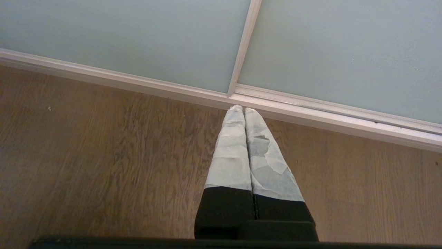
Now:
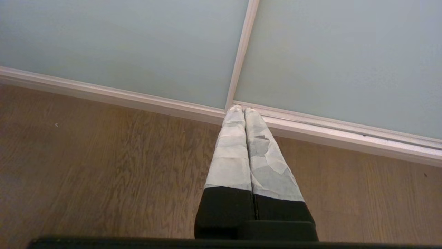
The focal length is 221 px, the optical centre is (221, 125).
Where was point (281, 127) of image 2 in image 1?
[287, 113]
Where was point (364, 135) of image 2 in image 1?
[375, 122]
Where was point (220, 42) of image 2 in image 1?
[223, 21]
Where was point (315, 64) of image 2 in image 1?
[330, 48]
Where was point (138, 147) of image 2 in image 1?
[137, 133]
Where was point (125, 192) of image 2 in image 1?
[124, 179]
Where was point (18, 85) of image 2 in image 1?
[6, 65]
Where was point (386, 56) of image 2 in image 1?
[416, 39]
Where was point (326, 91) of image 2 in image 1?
[341, 76]
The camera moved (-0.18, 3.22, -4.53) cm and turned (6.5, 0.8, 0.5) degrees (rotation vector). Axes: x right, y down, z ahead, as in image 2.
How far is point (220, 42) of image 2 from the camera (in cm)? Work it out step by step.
Same point in image 1: (223, 21)
Lens distortion: small
Without the rotation = (223, 21) rotated by (-6.5, -0.8, -0.5) degrees = (219, 50)
Disparity in y = 50 - 42 = 8 px, too small to triangulate
Depth ≈ 45.6 cm
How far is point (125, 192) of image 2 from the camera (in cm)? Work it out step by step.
Same point in image 1: (124, 179)
Lens distortion: small
Without the rotation = (124, 179) rotated by (-6.5, -0.8, -0.5) degrees = (117, 208)
Disparity in y = 208 - 192 = 16 px
Pixels from centre = 208 - 125 = 83 px
Depth = (focal length * move down - pixels from centre * move ahead) / disparity = (221 * 3.22 - 83 * (-4.53)) / 16 = (711.62 - (-375.99)) / 16 = 1087.61 / 16 = 68.0 cm
